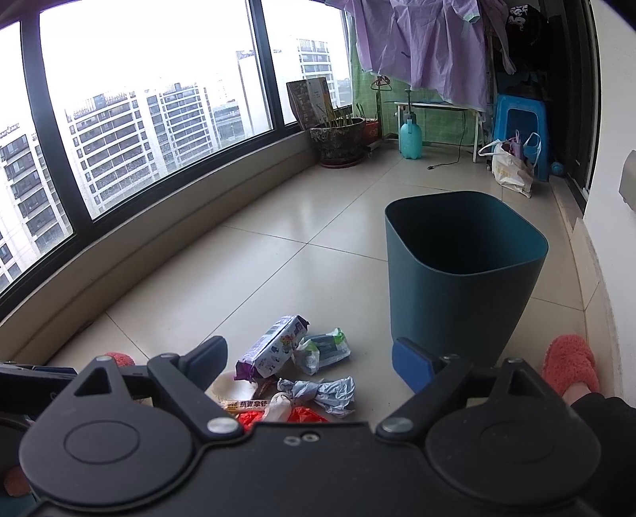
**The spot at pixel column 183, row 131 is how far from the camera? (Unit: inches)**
Roughly 40.8 in from the viewpoint.

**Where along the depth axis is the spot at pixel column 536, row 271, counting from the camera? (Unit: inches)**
That's 12.2 in.

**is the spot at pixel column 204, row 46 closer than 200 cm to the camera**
Yes

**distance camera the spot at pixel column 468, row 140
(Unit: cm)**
Approximately 148.2 cm.

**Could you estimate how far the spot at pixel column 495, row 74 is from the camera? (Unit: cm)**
Maybe 113.7 cm.

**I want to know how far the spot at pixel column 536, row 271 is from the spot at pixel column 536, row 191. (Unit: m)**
1.142 m

